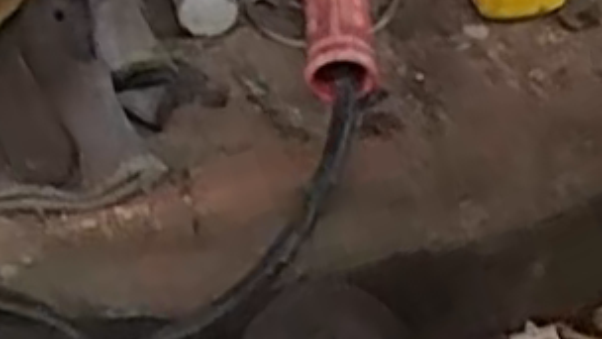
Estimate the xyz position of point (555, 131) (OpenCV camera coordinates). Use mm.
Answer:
(142, -21, 636)

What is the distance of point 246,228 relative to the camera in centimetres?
62.3

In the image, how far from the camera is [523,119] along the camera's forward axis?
2.104ft

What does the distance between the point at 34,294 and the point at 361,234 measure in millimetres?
171

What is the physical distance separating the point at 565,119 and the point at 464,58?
0.068m

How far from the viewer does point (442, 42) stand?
2.206ft

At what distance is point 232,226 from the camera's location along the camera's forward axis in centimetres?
62.3

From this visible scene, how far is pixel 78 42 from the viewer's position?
626 mm

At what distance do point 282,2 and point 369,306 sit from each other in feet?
0.633

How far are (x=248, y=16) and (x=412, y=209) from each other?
0.161 m

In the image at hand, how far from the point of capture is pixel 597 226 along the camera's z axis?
0.645 metres

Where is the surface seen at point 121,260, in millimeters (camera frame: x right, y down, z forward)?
(-93, 47, 617)

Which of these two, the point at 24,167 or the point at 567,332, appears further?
the point at 567,332

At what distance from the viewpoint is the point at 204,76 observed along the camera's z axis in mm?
664

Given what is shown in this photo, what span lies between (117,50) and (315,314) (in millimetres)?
177

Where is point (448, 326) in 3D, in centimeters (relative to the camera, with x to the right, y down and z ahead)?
(8.6, 9.1, 67.1)

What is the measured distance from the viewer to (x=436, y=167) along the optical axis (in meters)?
0.637

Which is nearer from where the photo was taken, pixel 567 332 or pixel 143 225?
pixel 143 225

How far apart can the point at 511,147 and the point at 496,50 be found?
60mm

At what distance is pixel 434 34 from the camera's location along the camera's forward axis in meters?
0.678
